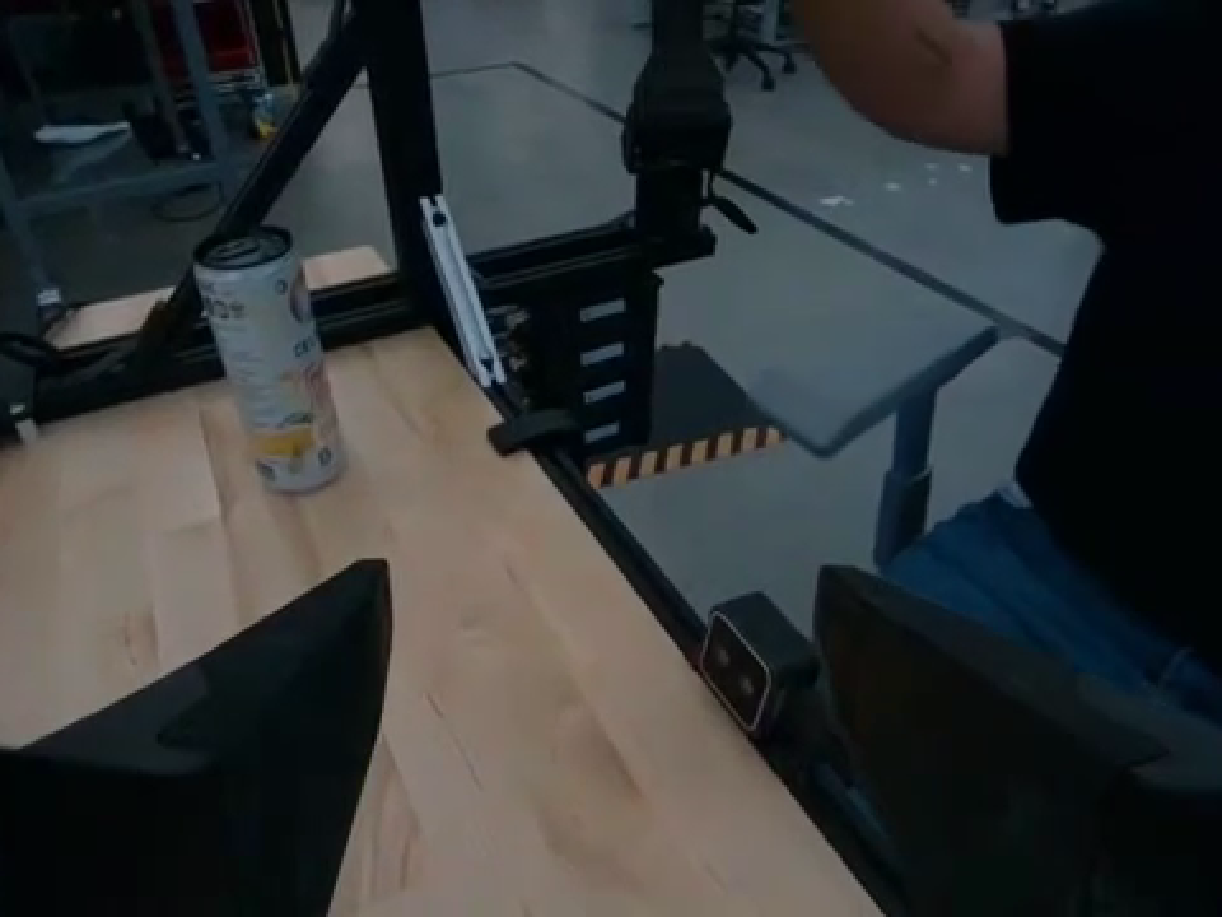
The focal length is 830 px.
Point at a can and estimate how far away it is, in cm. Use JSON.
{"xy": [248, 266], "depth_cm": 43.5}
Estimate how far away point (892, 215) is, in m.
2.905
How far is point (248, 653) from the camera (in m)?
0.076
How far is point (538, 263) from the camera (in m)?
0.738
